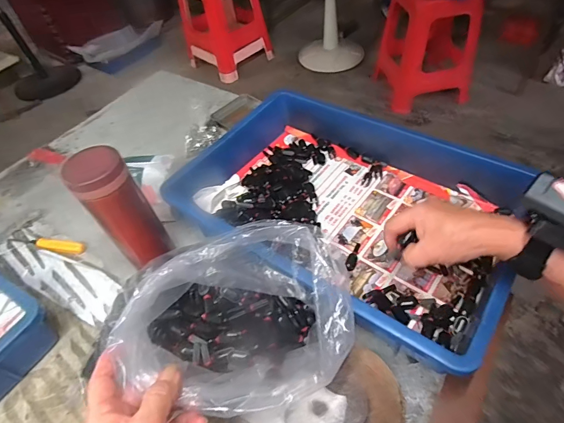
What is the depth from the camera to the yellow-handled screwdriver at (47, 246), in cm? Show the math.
Edge pixels: (9, 240), (86, 248)
Actual size across the view ≈ 11.4 cm
Size in pixels = √((86 − 9)² + (248 − 240)²) = 77 px
Focal length ≈ 360 px
Distance = focal length × actual size ÷ size in pixels = 360 × 11.4 ÷ 77 = 53.3 cm
